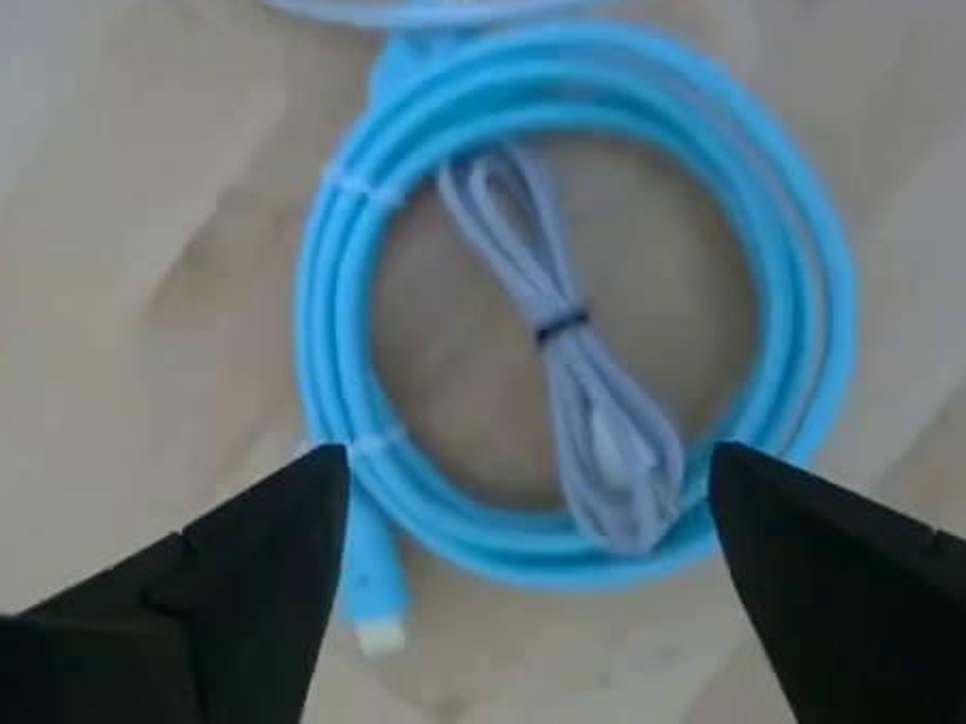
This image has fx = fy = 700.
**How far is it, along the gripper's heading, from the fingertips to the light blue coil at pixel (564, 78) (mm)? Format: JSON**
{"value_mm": 73}

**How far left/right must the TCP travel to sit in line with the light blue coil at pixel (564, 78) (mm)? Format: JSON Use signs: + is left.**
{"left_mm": -13}

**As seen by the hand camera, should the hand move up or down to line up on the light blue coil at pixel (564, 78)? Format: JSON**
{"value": "up"}

